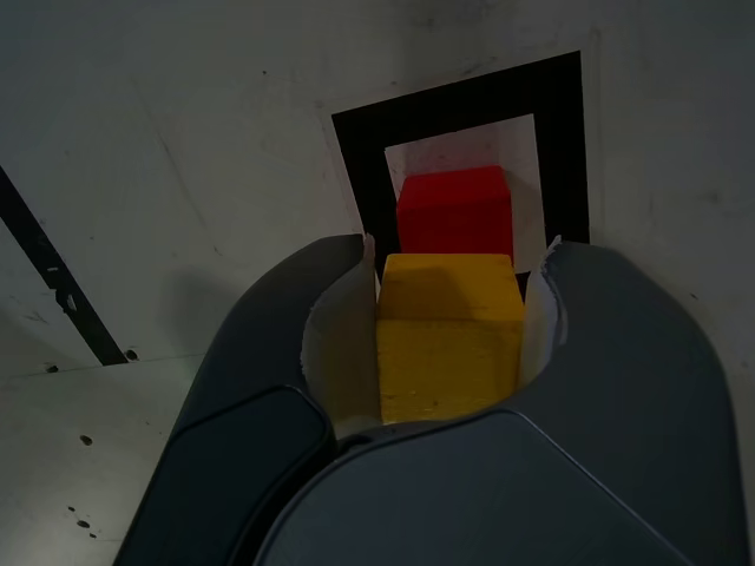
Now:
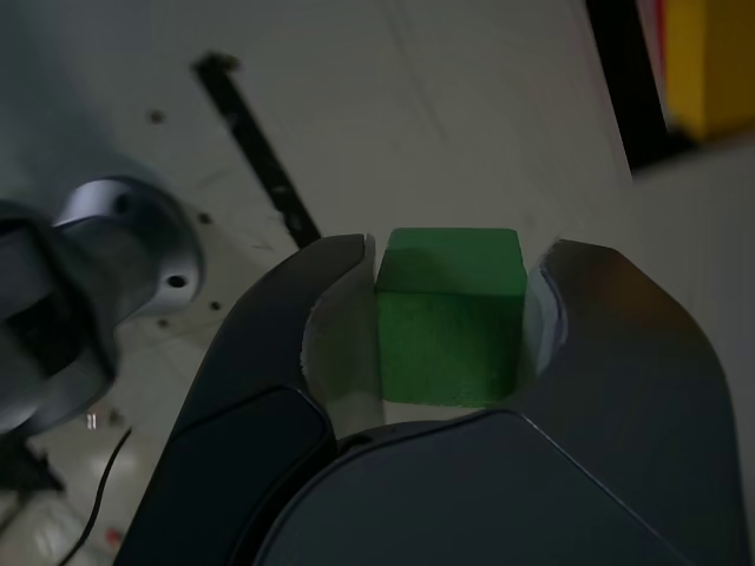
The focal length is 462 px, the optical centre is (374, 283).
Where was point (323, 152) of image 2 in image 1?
[95, 240]
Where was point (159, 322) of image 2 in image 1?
out of view
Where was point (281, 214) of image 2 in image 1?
[53, 291]
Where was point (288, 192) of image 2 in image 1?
[60, 271]
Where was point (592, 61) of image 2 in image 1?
[353, 214]
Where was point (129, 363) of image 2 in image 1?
out of view
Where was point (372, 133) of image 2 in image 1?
[145, 233]
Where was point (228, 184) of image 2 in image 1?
out of view
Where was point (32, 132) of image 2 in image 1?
out of view
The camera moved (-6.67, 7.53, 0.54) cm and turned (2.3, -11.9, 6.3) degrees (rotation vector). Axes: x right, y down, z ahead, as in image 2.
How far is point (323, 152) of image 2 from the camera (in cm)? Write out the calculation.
In image 1: (95, 240)
Lens distortion: small
Without the rotation = (95, 240) rotated by (-2.3, 11.9, -6.3) degrees = (211, 285)
Shift in y = 285 − 152 = 133 px
Pixels from centre = 285 − 283 = 2 px
Depth = (focal length × move down − pixels from centre × move ahead) / shift = (462 × 7.53 − 2 × 0.54) / 133 = (3478.86 − 1.08) / 133 = 3477.78 / 133 = 26.1 cm
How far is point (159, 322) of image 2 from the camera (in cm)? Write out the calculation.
In image 1: out of view, so can't triangulate
Depth ≈ 36.8 cm
